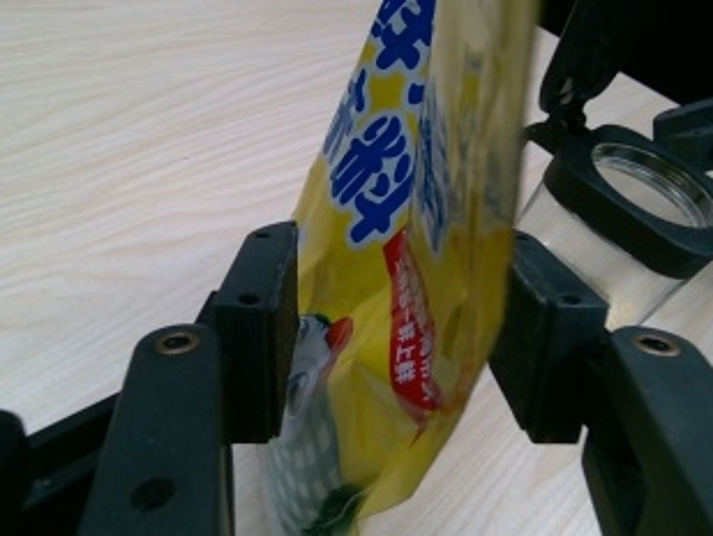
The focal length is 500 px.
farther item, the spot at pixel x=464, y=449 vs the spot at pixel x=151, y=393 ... The spot at pixel x=464, y=449.
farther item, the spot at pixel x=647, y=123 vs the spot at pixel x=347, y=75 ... The spot at pixel x=647, y=123.
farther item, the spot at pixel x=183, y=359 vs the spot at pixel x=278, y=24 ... The spot at pixel x=278, y=24.
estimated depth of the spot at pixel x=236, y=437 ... 8.1 cm.
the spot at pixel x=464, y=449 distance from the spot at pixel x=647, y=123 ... 41.3 cm.
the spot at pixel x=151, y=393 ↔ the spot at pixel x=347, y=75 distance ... 36.7 cm.
